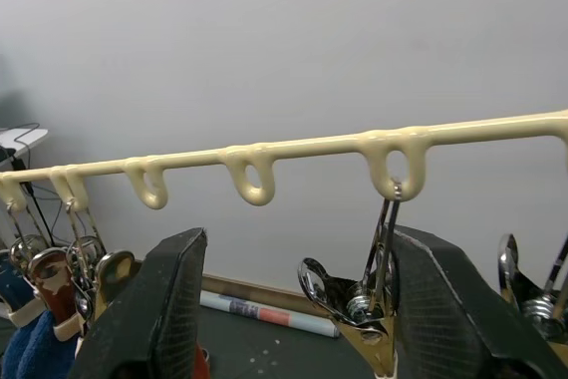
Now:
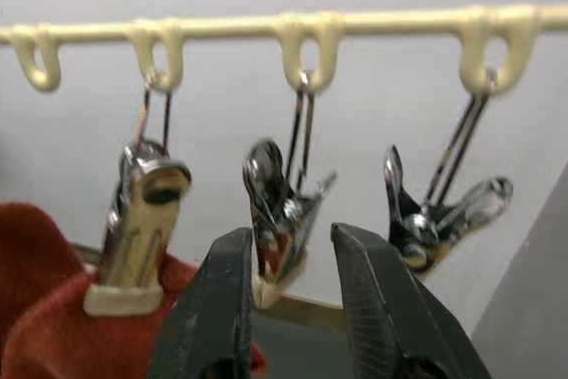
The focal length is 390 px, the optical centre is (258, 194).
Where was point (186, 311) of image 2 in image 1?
on the gripper
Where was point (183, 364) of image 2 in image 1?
on the gripper
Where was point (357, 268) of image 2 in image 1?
on the gripper
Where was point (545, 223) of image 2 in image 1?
out of view
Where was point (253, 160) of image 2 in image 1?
moved
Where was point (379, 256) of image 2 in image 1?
on the gripper
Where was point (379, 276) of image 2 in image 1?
on the gripper
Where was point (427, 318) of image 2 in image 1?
on the gripper
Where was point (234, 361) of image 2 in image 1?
on the gripper
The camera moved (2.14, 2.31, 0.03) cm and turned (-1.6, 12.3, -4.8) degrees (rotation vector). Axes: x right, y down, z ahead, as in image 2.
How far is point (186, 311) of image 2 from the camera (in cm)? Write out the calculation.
Same point in image 1: it moves with the camera, so can't triangulate
Estimated depth ≈ 7.1 cm
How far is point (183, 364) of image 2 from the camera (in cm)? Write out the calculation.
Same point in image 1: it moves with the camera, so can't triangulate
Estimated depth ≈ 6.2 cm
